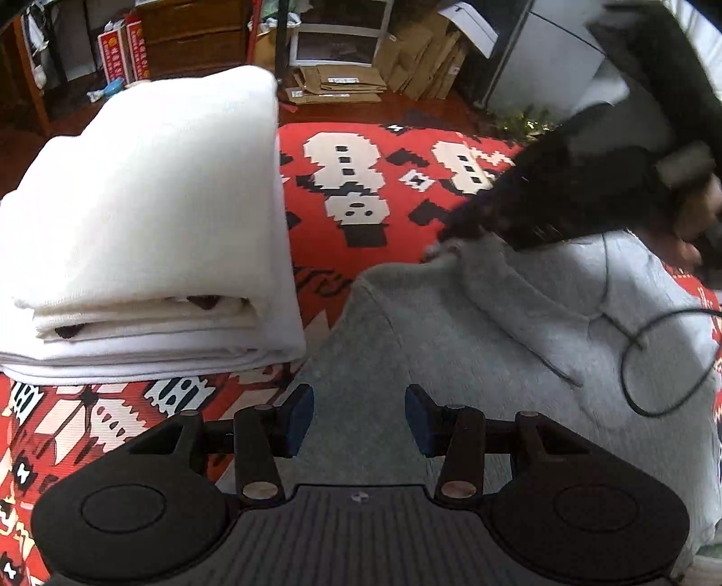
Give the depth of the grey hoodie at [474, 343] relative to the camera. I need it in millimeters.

I'd estimate 210 millimeters.

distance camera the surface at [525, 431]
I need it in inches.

Around 3.3 inches.

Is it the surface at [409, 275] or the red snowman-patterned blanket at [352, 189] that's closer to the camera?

That's the surface at [409, 275].

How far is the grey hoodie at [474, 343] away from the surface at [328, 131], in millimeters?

About 241 millimeters, straight-line.

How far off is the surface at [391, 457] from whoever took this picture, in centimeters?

Looks like 16.9 centimeters.

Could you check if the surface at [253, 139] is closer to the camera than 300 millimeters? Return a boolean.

true

